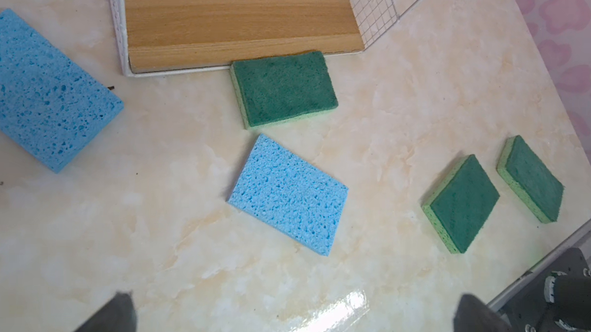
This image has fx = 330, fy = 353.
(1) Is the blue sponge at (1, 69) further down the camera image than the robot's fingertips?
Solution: no
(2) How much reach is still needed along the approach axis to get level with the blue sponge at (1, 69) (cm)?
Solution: 19.5
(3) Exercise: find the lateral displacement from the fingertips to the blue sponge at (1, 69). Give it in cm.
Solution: left by 23.9
